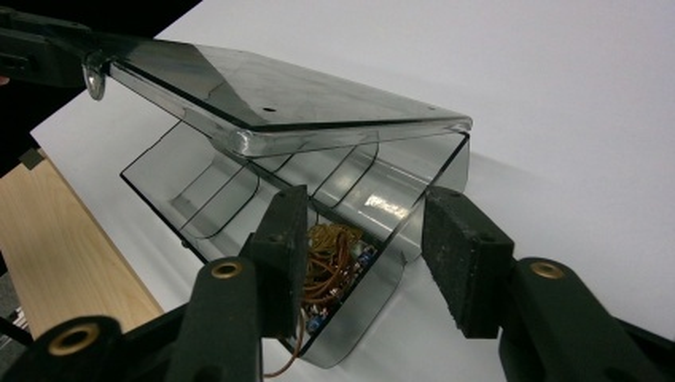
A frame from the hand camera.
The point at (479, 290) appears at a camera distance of 0.073m.
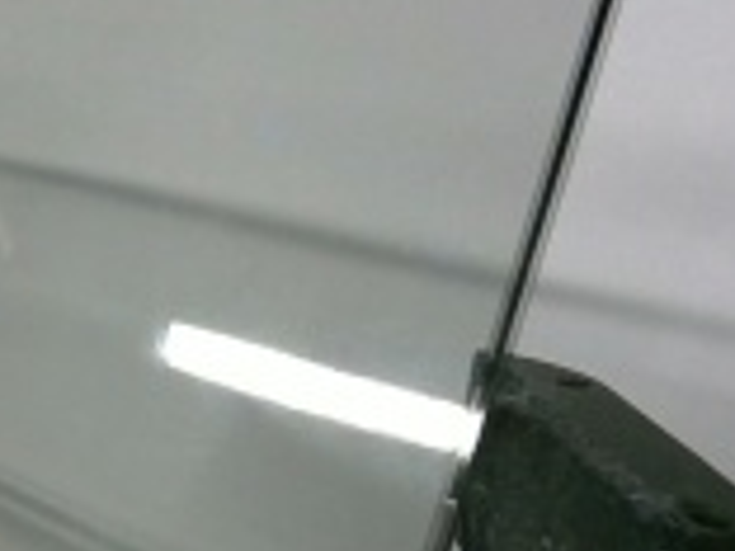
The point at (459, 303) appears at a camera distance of 0.166m.
